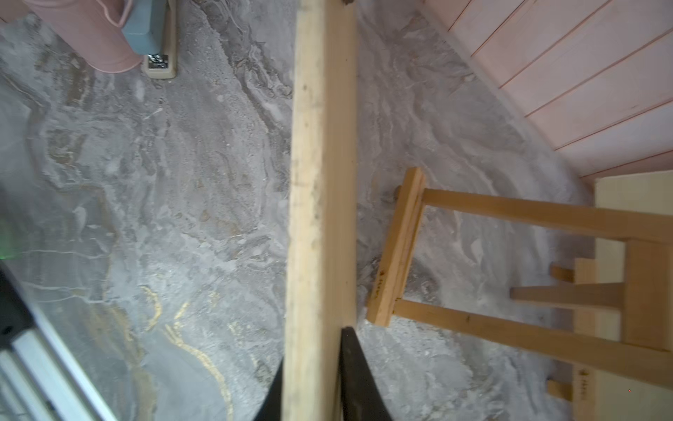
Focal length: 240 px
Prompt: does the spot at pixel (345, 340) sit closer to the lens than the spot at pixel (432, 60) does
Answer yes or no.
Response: yes

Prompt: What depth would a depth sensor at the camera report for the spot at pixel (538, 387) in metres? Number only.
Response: 0.342

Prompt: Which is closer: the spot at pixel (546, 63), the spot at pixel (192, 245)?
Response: spot at pixel (192, 245)

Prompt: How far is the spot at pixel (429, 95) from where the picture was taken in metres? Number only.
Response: 0.405

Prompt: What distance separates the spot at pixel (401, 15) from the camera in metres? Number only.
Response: 0.427

